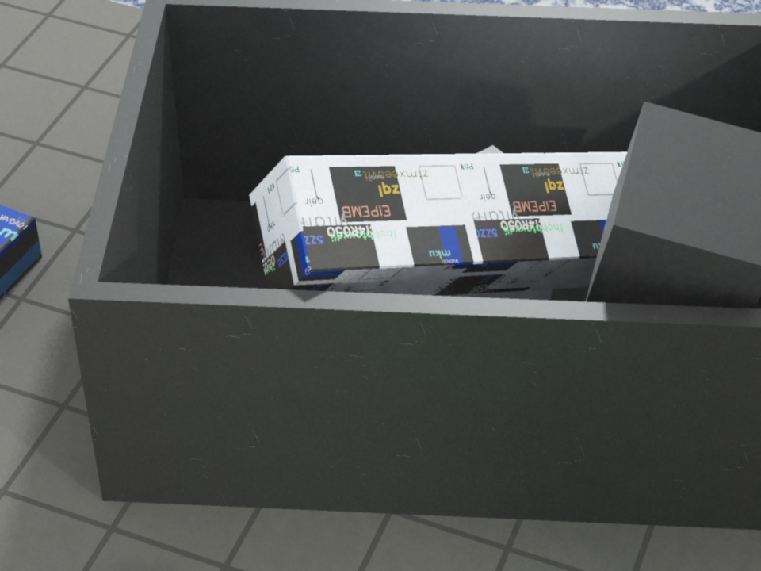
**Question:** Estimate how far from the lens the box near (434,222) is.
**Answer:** 64.2 cm

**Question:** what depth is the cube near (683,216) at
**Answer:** 60.9 cm

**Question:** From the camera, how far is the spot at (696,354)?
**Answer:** 61.4 cm

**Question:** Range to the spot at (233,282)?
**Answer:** 78.4 cm

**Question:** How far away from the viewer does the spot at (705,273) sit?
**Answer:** 61.3 cm

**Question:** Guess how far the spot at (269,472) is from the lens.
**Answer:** 67.4 cm

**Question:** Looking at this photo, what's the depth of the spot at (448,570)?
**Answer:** 66.9 cm

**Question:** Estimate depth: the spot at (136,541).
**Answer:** 67.8 cm

